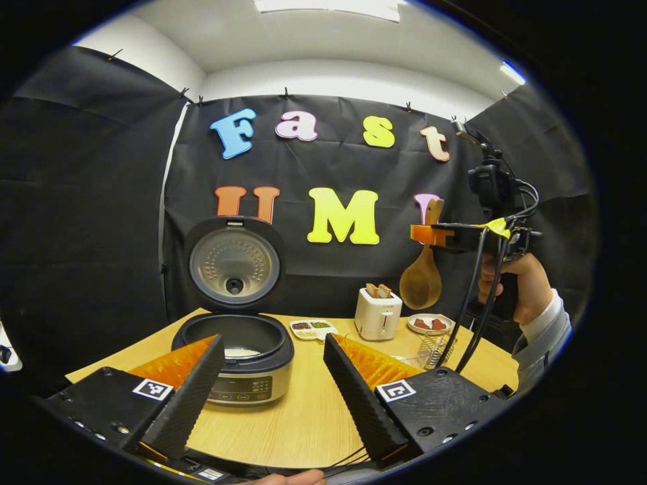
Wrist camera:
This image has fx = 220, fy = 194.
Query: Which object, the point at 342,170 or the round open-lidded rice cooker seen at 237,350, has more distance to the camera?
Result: The point at 342,170
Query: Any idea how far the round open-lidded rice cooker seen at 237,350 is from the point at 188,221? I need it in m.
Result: 0.72 metres
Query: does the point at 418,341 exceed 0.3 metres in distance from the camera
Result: Yes
